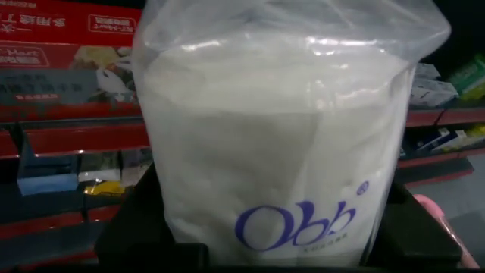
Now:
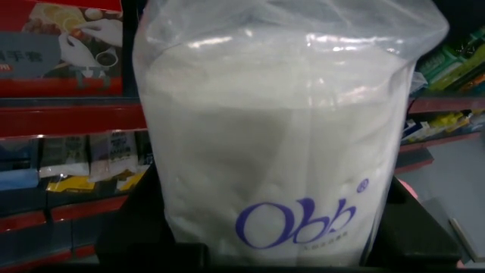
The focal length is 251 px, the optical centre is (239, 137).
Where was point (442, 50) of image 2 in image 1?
[475, 59]
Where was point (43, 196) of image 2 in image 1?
[81, 198]
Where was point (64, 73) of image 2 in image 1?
[101, 99]
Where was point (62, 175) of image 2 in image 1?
[97, 180]
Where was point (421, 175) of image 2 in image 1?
[458, 185]
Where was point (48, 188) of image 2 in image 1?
[85, 191]
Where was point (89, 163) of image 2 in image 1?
[121, 169]
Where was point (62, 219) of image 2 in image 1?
[97, 220]
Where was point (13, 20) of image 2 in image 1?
[62, 60]
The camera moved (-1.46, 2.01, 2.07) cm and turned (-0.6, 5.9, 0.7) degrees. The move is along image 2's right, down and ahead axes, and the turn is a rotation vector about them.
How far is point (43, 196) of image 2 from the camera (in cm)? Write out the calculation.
Match in image 1: (81, 198)
Lens distortion: small
With the camera's turn undone = (81, 198) rotated by (0.6, -5.9, -0.7) degrees = (44, 202)
Shift in y = 202 - 196 = 6 px, too small to triangulate
Estimated depth ~ 59.1 cm
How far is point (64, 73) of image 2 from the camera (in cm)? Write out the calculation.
Match in image 1: (101, 99)
Lens distortion: small
With the camera's turn undone = (101, 99) rotated by (0.6, -5.9, -0.7) degrees = (64, 96)
Shift in y = 96 - 73 = 23 px
Pixels from centre = 96 - 137 = -41 px
Depth = (focal length * move down - pixels from centre * move ahead) / shift = (251 * 2.01 - (-41) * 2.07) / 23 = (504.51 - (-84.87)) / 23 = 589.38 / 23 = 25.6 cm
